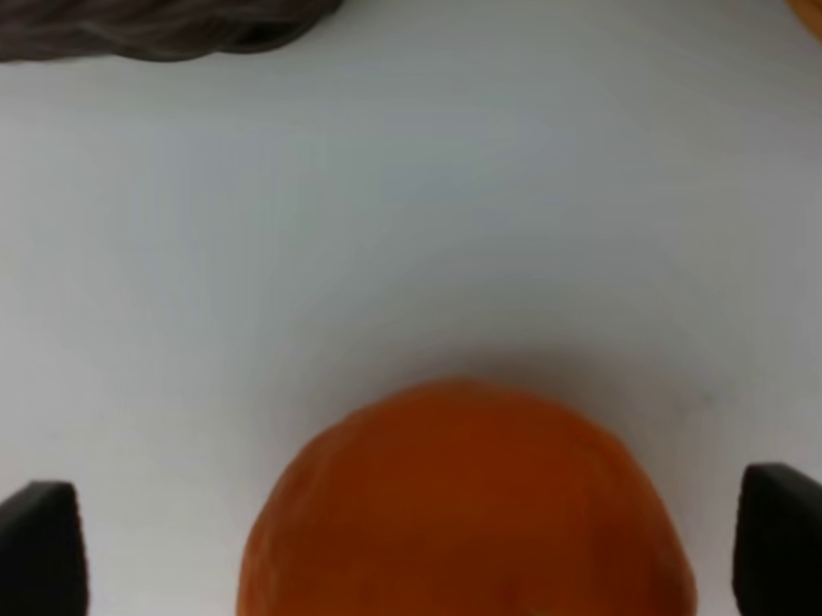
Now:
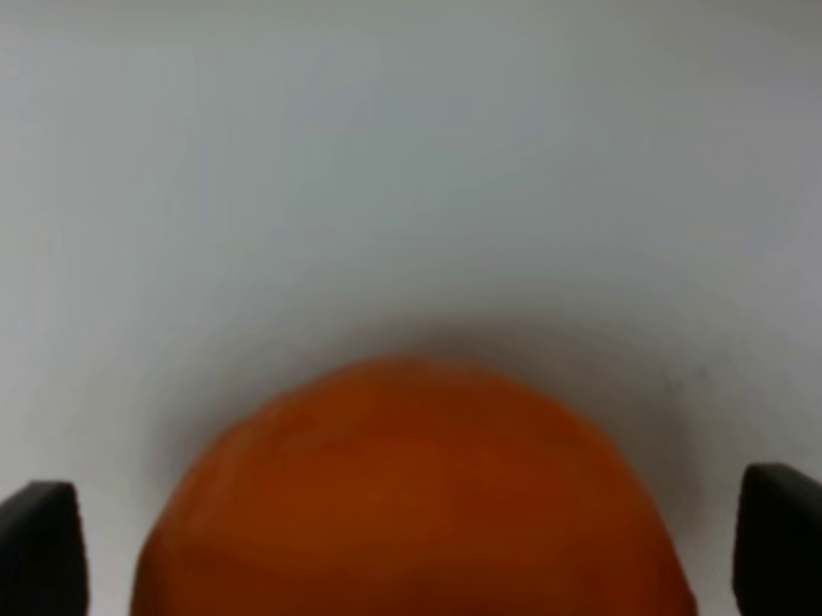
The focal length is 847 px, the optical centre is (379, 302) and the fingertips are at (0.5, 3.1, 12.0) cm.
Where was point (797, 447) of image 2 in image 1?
[797, 455]
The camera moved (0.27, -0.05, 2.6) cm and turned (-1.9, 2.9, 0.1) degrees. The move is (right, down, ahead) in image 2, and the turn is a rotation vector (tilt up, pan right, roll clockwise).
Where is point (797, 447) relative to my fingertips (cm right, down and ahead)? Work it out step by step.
Same point in image 1: (797, 455)
Lens distortion: small
Without the rotation = (797, 455) rotated by (1.9, -2.9, -0.1) degrees = (743, 422)
Parallax in x = 743 − 797 = -54 px
Pixels from centre = 743 − 379 = 364 px
Depth = (focal length × move right − pixels from centre × move ahead) / parallax = (847 × 0.27 − 364 × 2.6) / (-54) = (228.69 − 946.4) / (-54) = -717.71 / (-54) = 13.3 cm
Right of the camera = (x − centre x) × depth / focal length = (797 − 379) × 13.3 / 847 = 6.6 cm
Down from the camera = (y − centre y) × depth / focal length = (447 − 302) × 13.3 / 847 = 2.3 cm
Offset = (right, down, depth) − fingertips = (6.6, 2.3, 13.3) − (0.5, 3.1, 12.0) = (6.1, -0.8, 1.3) cm
Between the fingers? no
